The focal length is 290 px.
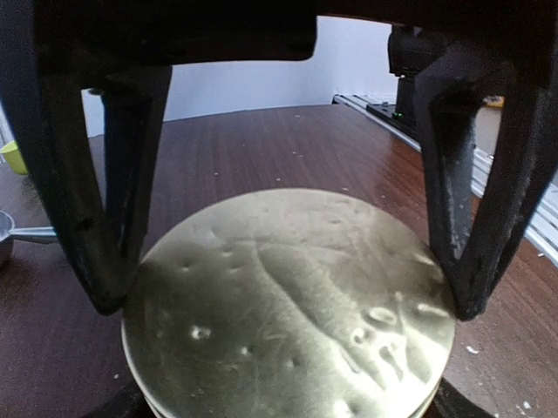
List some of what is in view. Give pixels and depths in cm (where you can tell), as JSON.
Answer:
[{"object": "metal scoop", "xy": [13, 235]}, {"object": "round tan jar lid", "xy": [279, 357], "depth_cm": 5.2}]

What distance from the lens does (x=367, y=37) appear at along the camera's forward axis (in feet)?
1.597

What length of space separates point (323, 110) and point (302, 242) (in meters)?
0.426

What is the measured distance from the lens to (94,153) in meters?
0.346

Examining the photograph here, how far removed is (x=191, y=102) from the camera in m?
0.476

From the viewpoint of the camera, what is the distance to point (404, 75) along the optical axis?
0.333 m

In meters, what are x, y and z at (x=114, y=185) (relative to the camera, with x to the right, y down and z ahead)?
(-0.048, -0.009, 0.072)

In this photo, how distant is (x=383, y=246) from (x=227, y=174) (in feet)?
0.691

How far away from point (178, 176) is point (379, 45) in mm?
485

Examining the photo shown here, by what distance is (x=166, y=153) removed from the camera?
31.9cm

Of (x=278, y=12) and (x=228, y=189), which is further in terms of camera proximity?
(x=228, y=189)

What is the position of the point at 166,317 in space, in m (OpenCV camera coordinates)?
(-0.027, 0.022, 0.060)

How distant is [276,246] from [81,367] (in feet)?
0.393

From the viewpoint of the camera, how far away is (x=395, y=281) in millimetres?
66

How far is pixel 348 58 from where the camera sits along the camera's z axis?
1.656ft

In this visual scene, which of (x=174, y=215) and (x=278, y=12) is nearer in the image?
(x=278, y=12)

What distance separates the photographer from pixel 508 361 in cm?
10.1

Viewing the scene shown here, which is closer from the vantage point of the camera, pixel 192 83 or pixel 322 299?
pixel 322 299
